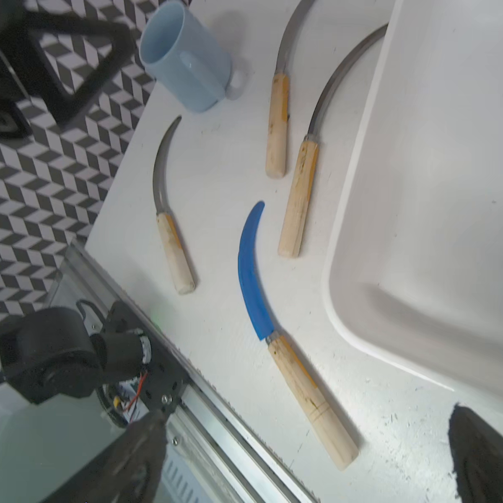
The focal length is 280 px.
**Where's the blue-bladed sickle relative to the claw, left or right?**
left

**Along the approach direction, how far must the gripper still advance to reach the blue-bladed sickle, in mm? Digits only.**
217

